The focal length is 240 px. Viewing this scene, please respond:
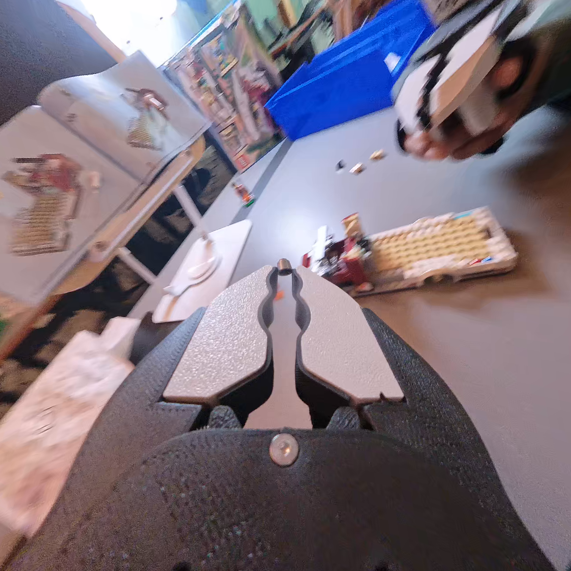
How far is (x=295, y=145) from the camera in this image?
60.6cm

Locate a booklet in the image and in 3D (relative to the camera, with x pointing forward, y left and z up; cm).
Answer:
[92, 139], at (29.0, 23.3, 17.7)

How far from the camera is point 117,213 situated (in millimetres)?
300

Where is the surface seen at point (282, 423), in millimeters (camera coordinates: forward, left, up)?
(218, 3, -126)

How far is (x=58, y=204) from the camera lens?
0.267 meters

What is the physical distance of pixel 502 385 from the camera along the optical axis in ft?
0.519

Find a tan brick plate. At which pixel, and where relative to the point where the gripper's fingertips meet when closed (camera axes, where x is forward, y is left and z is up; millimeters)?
(438, 247), offset (73, -139, 25)

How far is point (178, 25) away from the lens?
1.875ft

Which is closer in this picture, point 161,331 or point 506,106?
point 506,106

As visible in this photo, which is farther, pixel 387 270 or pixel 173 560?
pixel 387 270

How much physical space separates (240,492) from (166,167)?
395 millimetres

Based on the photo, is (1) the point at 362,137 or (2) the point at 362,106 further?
(2) the point at 362,106

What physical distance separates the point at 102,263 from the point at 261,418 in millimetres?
263

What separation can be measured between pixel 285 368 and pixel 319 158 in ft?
1.417

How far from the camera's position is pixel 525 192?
0.749ft

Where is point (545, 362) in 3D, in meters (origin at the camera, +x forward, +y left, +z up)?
(0.155, -0.168, -0.050)

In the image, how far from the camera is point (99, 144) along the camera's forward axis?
294 millimetres

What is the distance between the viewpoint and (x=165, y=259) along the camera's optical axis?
2.039 metres

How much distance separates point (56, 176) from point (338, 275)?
1.091ft
